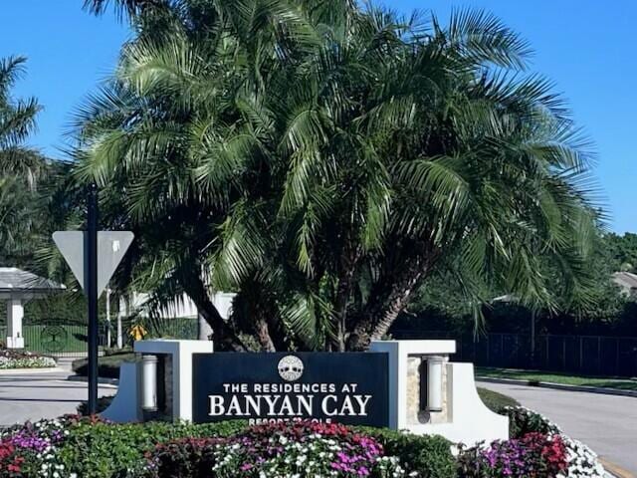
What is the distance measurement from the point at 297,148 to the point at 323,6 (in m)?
2.72

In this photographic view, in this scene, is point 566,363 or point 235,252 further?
point 566,363

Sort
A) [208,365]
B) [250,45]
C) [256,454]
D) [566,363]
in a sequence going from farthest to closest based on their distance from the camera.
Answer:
[566,363] → [250,45] → [208,365] → [256,454]

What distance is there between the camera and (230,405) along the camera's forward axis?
468 inches

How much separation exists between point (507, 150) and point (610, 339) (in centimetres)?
2717

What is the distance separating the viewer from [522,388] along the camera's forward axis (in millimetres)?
33281

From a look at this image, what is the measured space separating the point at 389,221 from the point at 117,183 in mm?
3499

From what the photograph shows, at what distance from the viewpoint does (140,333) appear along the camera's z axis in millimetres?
17656

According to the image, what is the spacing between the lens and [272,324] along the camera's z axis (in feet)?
49.6

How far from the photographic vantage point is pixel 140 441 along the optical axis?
34.2 ft

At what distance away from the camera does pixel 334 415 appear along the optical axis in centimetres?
1190

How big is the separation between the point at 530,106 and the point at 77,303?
26.4 feet

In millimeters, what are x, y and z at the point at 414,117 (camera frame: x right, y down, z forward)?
(1198, -1520, 13430)

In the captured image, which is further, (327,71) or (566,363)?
(566,363)

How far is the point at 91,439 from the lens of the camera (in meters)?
10.1

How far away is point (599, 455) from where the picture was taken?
15875 mm

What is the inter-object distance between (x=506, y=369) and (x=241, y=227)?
31151mm

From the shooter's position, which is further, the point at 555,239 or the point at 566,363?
the point at 566,363

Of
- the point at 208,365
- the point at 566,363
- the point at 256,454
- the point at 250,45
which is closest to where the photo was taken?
the point at 256,454

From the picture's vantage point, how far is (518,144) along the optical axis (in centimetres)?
1361

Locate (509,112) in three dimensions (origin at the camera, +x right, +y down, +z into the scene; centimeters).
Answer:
(248, -165, 1401)

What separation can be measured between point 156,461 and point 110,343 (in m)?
42.1

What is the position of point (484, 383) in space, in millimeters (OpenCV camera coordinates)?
(5424, 4740, 35250)
